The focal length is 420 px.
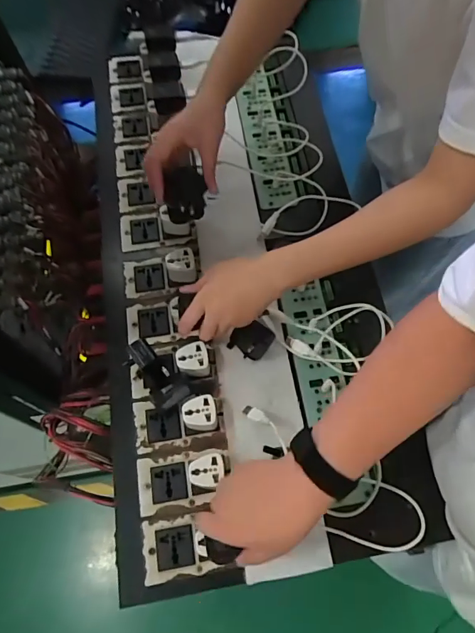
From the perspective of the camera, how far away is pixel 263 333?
0.535 metres

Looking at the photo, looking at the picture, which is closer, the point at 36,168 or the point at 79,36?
the point at 36,168

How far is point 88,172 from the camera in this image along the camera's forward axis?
880 mm

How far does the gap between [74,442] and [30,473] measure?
0.622 metres

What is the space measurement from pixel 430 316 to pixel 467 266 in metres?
0.067

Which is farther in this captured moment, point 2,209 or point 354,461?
point 2,209

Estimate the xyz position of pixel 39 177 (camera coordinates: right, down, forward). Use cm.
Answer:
(-31.4, -21.7, 72.9)

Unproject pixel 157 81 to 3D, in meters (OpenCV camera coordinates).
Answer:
(-0.129, -0.381, 0.752)

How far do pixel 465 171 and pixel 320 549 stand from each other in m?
0.418

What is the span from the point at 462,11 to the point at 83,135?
0.872m

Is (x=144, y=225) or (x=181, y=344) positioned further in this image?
(x=144, y=225)

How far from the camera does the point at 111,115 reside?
0.776 meters

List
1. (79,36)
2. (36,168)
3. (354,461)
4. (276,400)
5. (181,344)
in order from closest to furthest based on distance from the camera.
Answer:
1. (354,461)
2. (276,400)
3. (181,344)
4. (36,168)
5. (79,36)

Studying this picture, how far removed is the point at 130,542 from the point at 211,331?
25.2 centimetres

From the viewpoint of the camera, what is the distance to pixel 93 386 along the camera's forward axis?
0.619m

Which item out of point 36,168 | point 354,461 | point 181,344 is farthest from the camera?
point 36,168

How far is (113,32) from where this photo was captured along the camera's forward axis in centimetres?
96.0

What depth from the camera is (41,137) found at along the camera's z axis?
2.524ft

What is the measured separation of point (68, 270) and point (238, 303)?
335mm

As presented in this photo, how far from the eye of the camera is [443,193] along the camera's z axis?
428 mm

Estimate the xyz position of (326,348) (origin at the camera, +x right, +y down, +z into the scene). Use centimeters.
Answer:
(12.0, 4.4, 55.7)

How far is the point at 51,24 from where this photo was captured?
39.05 inches

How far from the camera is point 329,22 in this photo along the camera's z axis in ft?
2.785
